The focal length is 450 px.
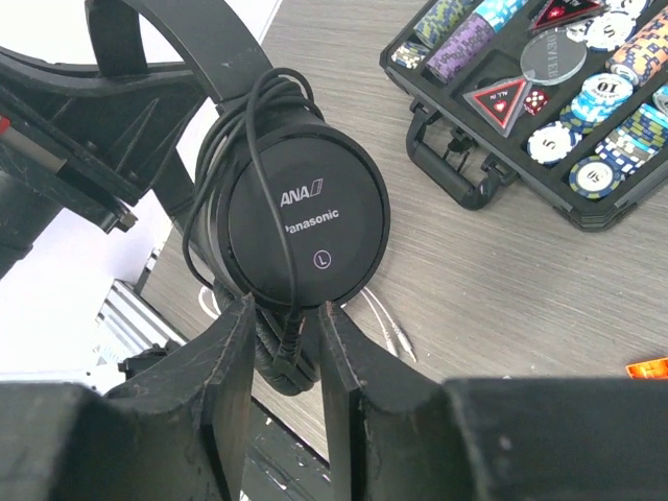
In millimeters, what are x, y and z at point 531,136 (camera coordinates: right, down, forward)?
(195, -113, 466)

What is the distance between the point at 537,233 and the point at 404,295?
15.6cm

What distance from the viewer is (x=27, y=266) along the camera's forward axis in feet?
2.287

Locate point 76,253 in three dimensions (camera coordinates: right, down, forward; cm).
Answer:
(-45.2, 0.4, 75.5)

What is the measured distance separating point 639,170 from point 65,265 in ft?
2.658

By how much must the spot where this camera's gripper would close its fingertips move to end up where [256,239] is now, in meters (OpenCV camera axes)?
(-0.010, -0.023, 0.001)

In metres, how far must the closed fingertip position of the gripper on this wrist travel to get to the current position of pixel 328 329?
0.037

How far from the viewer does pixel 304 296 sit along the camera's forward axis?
0.519ft

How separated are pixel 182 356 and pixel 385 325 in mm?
466

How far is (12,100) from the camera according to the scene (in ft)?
0.560

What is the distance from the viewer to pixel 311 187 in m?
0.155

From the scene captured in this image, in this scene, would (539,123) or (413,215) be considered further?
(413,215)

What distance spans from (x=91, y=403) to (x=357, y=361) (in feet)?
0.203

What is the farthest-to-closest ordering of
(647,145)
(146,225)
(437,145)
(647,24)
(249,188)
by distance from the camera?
(146,225) → (437,145) → (647,24) → (647,145) → (249,188)

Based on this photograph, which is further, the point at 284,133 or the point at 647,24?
the point at 647,24

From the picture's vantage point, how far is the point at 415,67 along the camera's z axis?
21.70 inches

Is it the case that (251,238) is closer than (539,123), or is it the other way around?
(251,238)

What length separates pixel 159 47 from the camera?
2.380 ft

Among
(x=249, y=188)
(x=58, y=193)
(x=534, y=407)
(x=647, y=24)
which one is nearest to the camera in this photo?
(x=534, y=407)

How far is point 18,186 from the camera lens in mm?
192

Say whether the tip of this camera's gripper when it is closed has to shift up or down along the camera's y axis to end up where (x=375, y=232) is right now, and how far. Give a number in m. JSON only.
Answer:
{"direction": "up", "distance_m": 0.027}

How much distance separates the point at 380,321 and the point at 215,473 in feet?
1.577

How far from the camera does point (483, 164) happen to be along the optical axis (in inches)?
19.08

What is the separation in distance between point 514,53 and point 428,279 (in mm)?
257

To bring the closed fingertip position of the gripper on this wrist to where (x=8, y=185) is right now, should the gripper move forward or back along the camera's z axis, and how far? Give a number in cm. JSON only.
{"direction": "forward", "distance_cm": 4.1}

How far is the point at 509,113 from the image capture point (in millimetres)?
482

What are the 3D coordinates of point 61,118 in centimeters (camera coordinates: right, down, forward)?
(-12.2, -5.9, 19.2)
